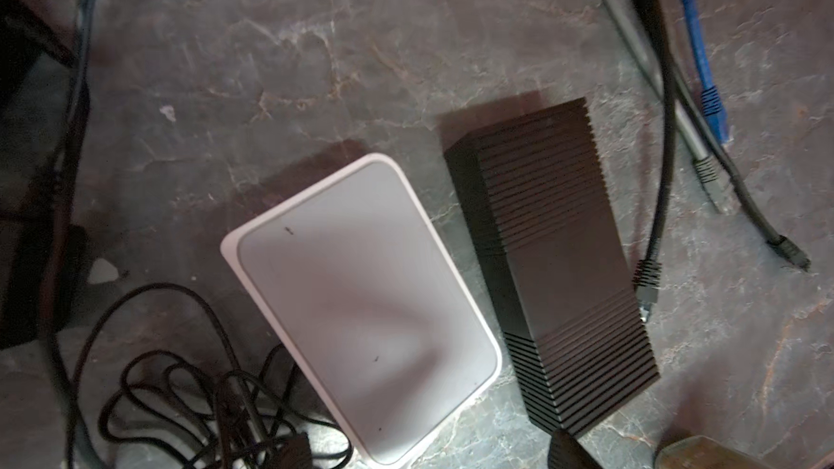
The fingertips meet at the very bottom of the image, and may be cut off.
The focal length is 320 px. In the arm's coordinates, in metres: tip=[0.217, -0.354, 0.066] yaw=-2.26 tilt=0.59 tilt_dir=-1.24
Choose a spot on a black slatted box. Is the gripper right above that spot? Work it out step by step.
Black slatted box: pixel (525, 165)
Where the gripper would land: (396, 405)
Gap right in the picture ≈ 0.057 m
Gap up in the picture ≈ 0.095 m
Picture right, in the arm's axes = (cos(yaw), sin(yaw)) = (cos(-2.26), sin(-2.26)) = (-0.636, -0.772)
Picture up, in the arm's axes = (-sin(yaw), cos(yaw)) = (0.772, -0.636)
Move = gap right · picture right + gap up · picture up = 0.057 · (-0.636, -0.772) + 0.095 · (0.772, -0.636) = (0.037, -0.104) m
New position = tip + move = (0.217, -0.354) + (0.037, -0.104) = (0.254, -0.458) m
Length of the move = √(0.037² + (-0.104)²) = 0.110 m
Lined up (within 0.02 m)? 0.110 ≥ 0.02, so no
